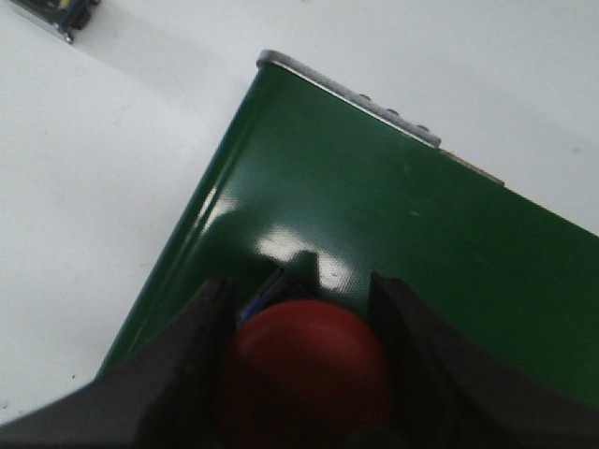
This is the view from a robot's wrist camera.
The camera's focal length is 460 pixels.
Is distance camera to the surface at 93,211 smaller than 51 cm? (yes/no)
yes

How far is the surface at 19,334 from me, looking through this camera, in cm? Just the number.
23.0

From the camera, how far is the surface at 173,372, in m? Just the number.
0.076

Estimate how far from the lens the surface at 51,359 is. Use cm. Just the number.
23.1

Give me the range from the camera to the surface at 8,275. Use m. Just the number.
0.231

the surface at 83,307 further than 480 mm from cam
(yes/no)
no

